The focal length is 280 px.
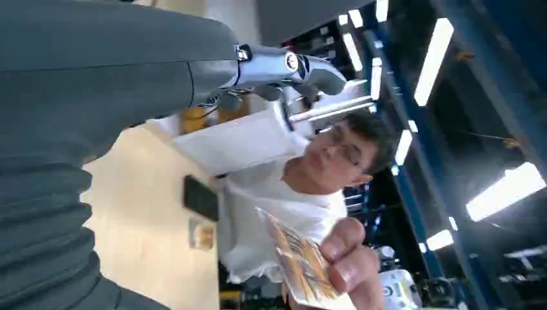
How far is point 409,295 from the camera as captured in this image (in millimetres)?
1446

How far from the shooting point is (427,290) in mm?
1496

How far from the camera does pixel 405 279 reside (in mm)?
1475

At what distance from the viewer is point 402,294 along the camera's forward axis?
1.451 m

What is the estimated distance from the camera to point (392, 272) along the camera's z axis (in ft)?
4.913

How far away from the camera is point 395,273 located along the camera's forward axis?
1490 mm

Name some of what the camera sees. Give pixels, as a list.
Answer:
- card (302, 265)
